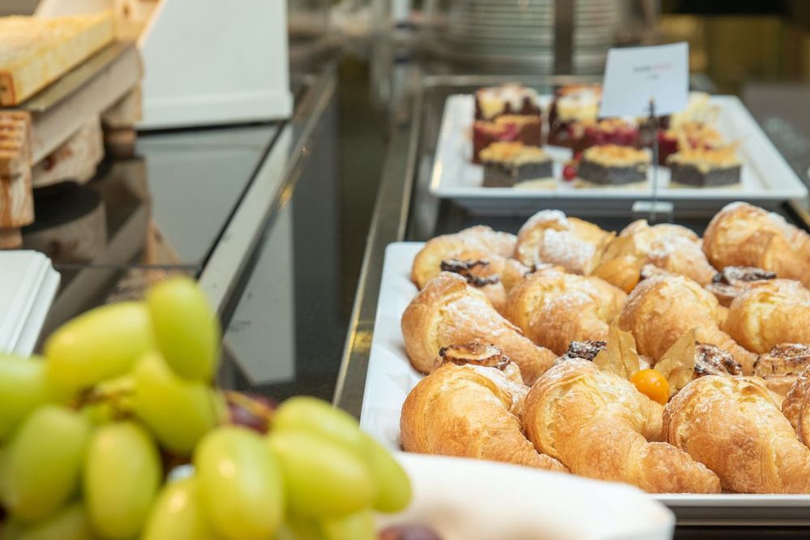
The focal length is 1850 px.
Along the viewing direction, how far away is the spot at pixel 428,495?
74 centimetres
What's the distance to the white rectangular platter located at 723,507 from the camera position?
102 centimetres
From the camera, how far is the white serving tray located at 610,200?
176 centimetres
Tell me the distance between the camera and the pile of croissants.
125 centimetres
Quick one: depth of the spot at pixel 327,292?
139 centimetres
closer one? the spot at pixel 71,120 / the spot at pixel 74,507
The spot at pixel 74,507
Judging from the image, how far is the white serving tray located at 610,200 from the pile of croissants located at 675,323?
52 centimetres
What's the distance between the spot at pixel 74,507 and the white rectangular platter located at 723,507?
44 centimetres
